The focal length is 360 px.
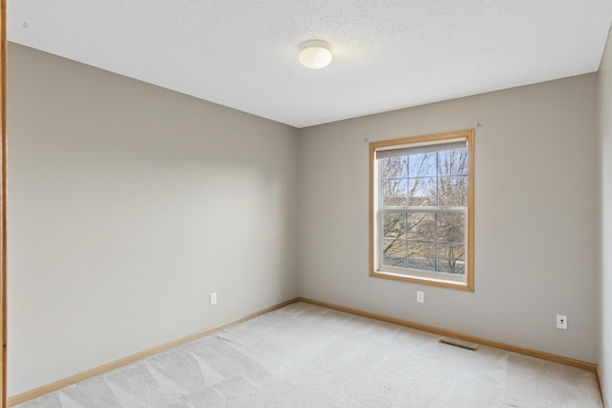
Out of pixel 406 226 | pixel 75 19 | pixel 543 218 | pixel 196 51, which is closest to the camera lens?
pixel 75 19

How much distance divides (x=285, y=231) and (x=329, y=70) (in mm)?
2262

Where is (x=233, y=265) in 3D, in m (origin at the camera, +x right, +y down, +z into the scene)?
(-0.78, 0.66, 3.86)

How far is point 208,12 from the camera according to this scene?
2.04m

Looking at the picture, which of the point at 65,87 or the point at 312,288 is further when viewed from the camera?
the point at 312,288

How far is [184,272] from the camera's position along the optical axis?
341 cm

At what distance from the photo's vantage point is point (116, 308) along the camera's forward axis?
2.92 meters

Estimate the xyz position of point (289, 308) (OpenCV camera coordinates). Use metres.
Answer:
(-0.20, 1.30, 4.40)

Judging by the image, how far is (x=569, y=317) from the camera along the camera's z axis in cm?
283

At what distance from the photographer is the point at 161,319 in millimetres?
3213

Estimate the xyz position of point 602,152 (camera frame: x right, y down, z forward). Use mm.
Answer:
(2096, -361, 2444)

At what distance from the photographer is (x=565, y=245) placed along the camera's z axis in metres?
2.86

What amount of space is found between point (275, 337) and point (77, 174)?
2188 millimetres

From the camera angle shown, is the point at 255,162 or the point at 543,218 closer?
the point at 543,218

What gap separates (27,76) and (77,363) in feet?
6.71

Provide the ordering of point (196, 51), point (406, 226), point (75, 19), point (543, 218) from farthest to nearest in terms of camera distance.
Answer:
point (406, 226)
point (543, 218)
point (196, 51)
point (75, 19)

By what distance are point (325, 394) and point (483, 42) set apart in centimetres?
259

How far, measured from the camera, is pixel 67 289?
264cm

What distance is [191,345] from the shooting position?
3285mm

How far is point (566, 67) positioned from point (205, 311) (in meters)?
3.78

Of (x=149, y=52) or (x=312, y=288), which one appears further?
(x=312, y=288)

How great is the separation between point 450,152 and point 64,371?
12.4ft

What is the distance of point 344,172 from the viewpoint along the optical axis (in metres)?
4.27
